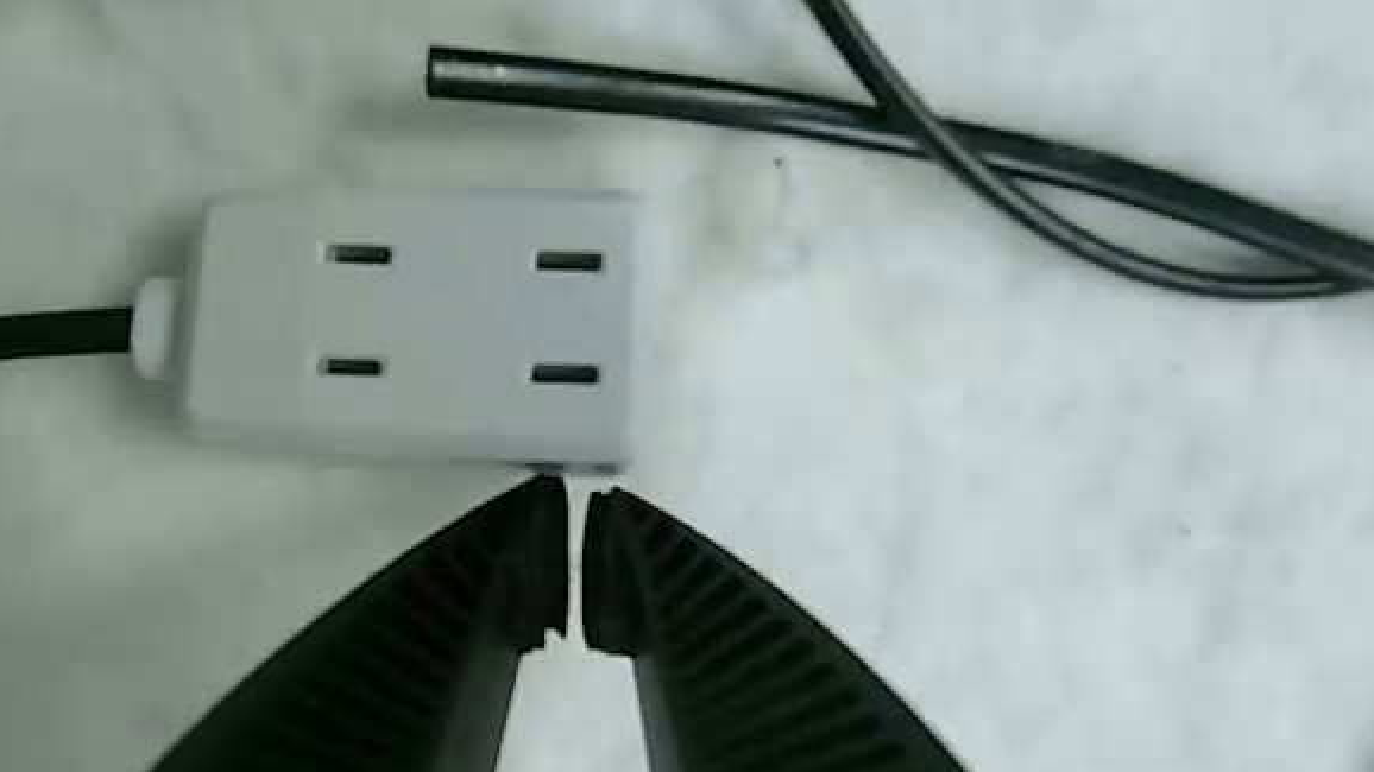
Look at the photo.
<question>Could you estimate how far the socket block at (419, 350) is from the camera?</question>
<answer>12.4 centimetres</answer>
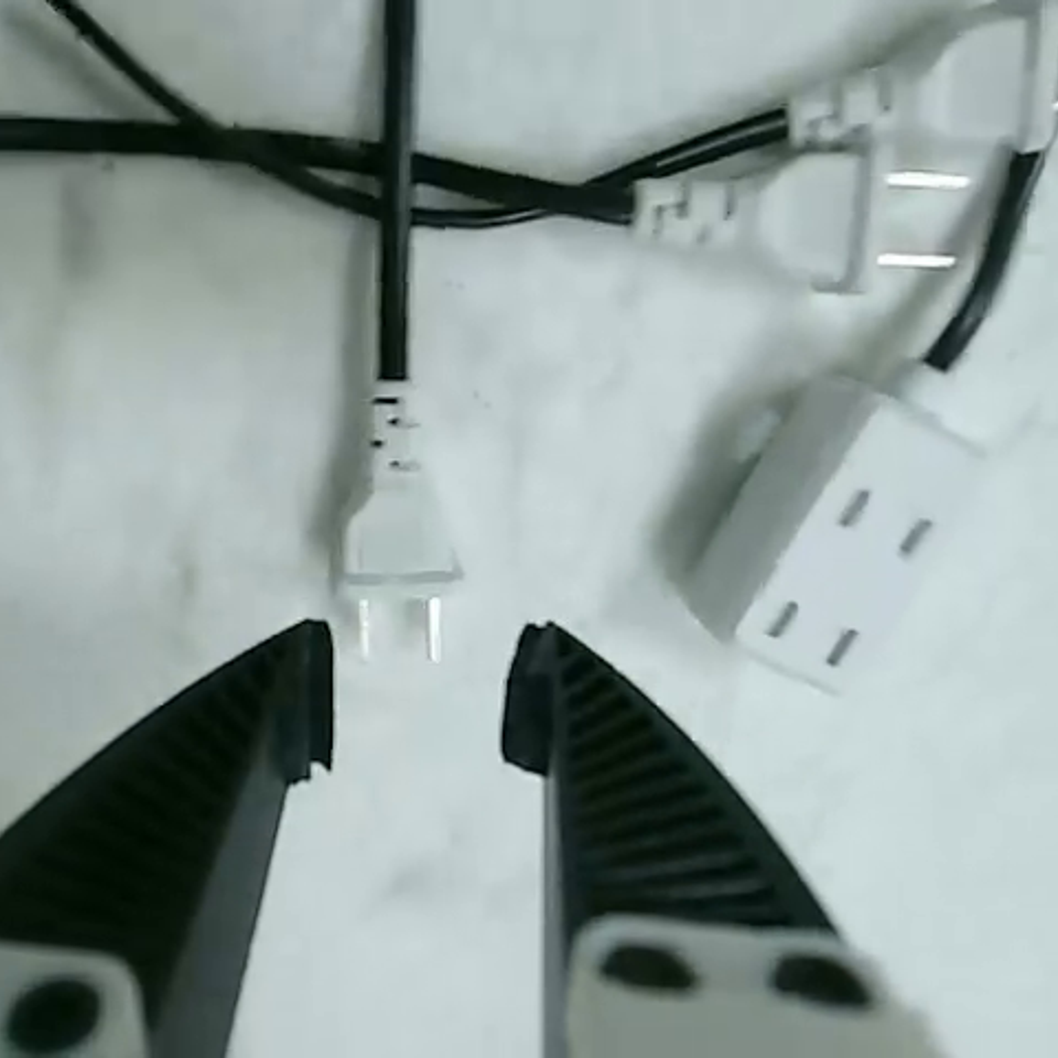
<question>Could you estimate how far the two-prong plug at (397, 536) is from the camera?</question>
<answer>17.7 centimetres</answer>
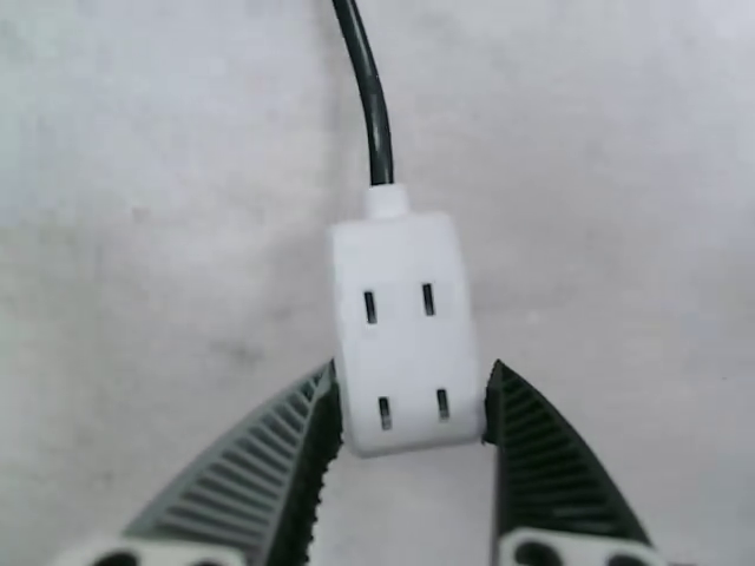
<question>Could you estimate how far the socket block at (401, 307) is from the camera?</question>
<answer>10.7 centimetres</answer>
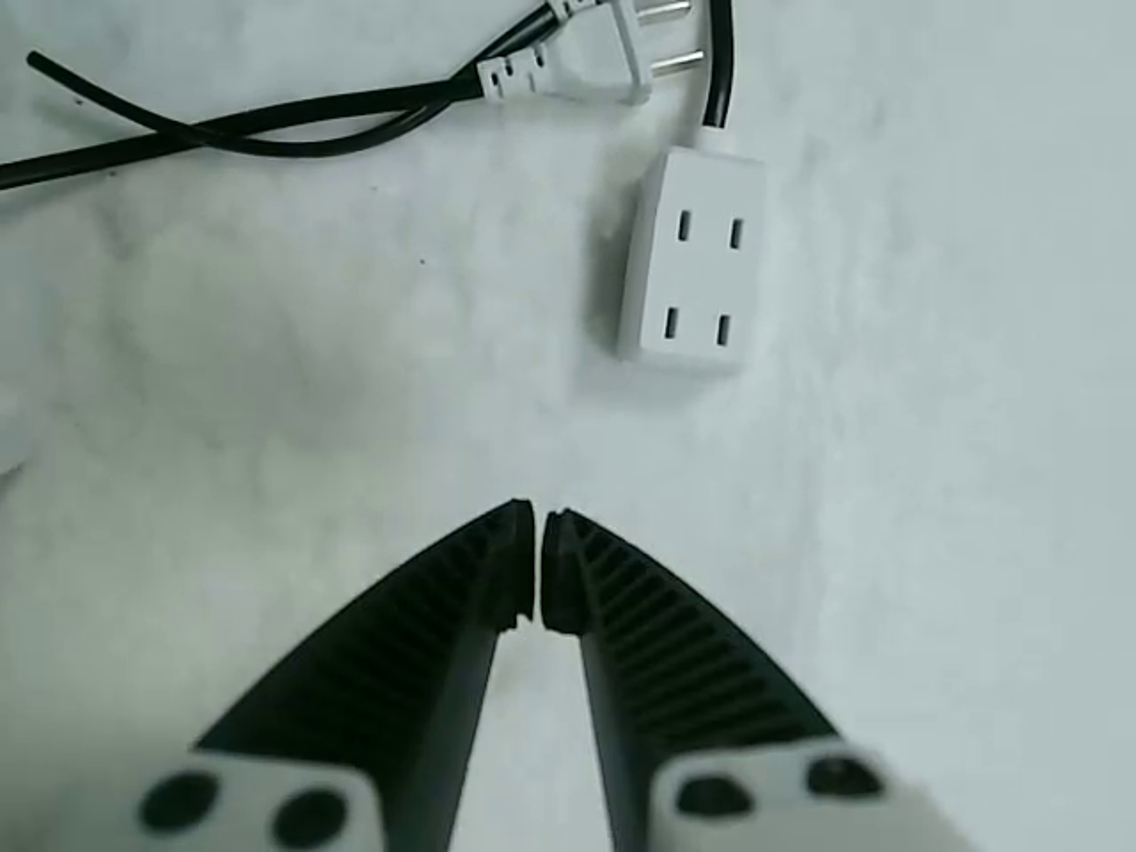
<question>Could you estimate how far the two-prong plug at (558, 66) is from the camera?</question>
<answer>18.5 centimetres</answer>
